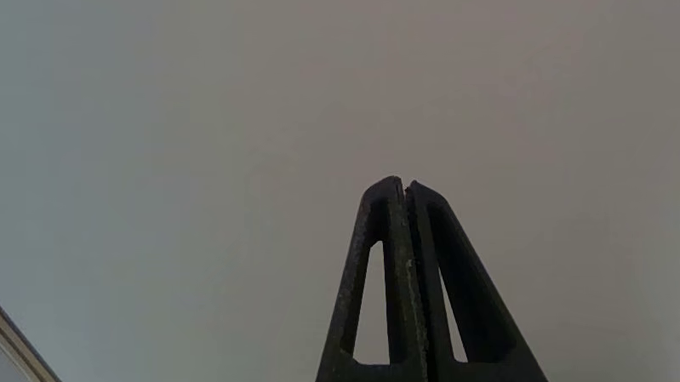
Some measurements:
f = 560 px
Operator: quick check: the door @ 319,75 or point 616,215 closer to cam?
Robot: door @ 319,75
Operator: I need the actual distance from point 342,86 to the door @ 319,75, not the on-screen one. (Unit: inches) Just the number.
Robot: 0.9
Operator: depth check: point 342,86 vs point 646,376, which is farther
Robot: point 646,376
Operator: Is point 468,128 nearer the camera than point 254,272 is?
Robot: yes
